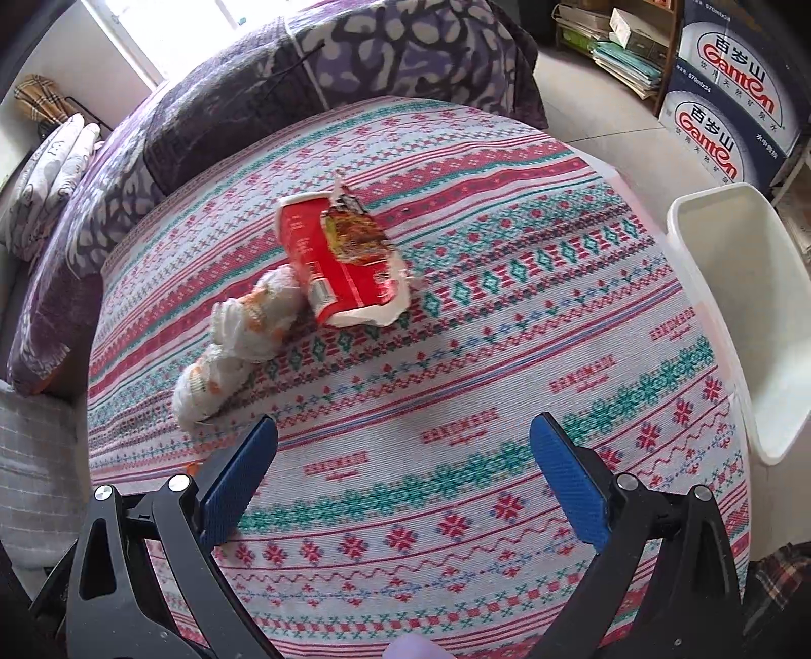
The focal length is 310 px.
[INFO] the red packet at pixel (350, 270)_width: 5.0 centimeters
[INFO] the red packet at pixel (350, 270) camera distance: 15.3 centimeters
